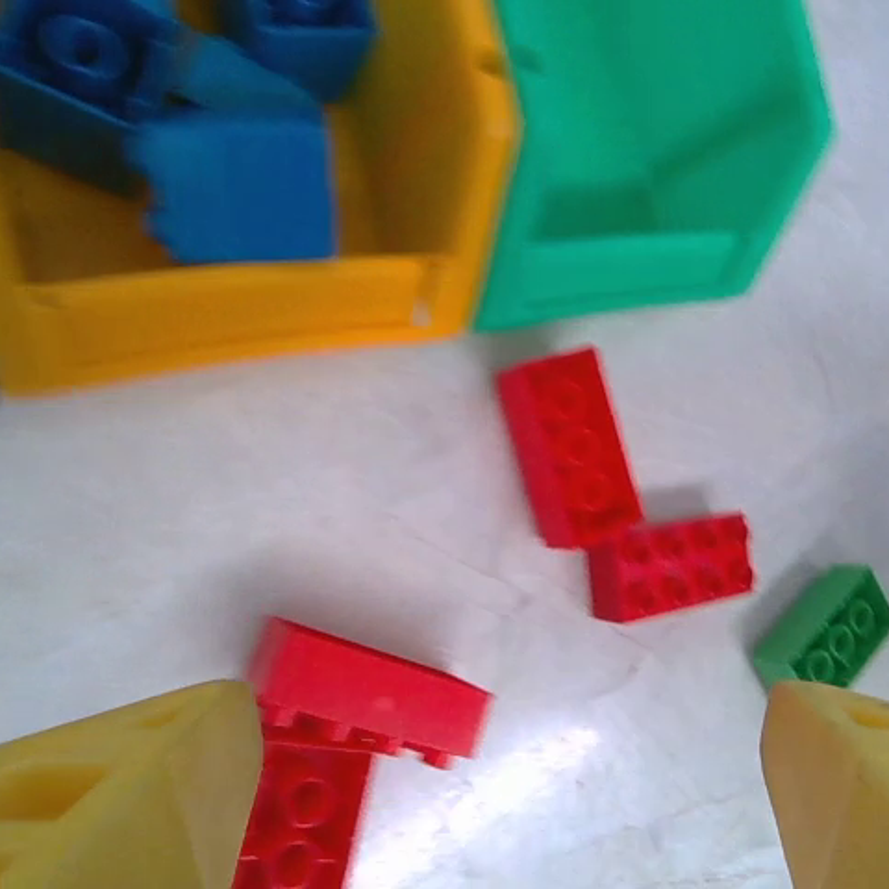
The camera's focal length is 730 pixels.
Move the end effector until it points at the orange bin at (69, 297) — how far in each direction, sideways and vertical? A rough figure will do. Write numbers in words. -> Ninety-five millimetres to the left; thirty-three millimetres up.
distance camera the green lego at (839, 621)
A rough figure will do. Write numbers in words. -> Three hundred four millimetres.
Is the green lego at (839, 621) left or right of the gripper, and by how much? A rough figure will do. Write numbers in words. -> One hundred forty millimetres to the right.
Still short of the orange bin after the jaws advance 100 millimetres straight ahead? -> No.
